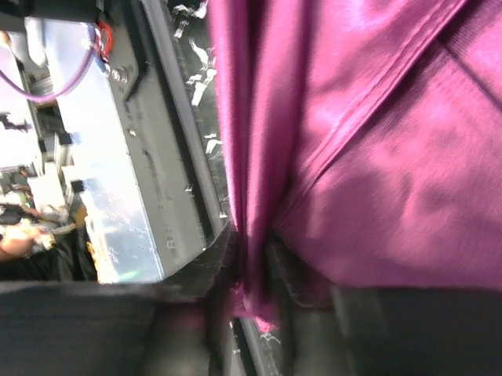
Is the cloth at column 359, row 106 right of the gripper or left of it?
right
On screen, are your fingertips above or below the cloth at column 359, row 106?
below
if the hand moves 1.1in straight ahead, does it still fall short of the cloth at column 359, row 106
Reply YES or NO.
NO
